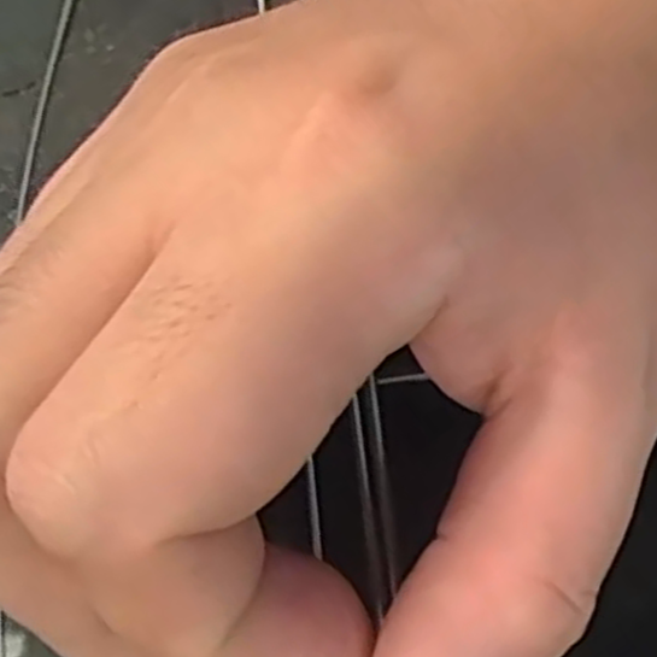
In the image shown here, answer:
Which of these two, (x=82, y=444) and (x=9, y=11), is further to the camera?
(x=9, y=11)

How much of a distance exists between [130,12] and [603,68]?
0.298 metres

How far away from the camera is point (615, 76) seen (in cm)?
12.7

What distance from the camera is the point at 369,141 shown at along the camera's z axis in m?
0.108

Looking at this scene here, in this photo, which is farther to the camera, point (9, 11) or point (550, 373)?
point (9, 11)

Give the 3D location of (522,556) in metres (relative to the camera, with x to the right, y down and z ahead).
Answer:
(0.025, 0.030, 0.124)

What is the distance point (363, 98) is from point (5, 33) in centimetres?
31.2

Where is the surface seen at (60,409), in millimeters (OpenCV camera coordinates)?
(-28, 9, 106)

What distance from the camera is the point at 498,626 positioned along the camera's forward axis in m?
0.121

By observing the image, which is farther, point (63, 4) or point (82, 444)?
point (63, 4)

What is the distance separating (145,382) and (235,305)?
0.48 inches

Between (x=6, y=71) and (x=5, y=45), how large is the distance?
13 mm

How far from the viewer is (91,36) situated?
0.376m

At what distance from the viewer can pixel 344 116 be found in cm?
10.9

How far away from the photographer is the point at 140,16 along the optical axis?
0.388 metres

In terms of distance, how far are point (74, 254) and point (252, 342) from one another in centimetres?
3.0

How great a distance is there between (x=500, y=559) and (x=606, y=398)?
26 mm

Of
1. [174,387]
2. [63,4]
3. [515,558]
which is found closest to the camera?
[174,387]

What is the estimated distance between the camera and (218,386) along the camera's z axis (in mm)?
103

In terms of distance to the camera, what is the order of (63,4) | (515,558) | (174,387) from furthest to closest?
1. (63,4)
2. (515,558)
3. (174,387)

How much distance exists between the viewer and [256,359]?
104 mm

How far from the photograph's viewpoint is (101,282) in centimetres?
11.8

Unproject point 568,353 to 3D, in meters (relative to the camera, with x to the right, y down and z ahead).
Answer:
(0.032, 0.003, 0.127)
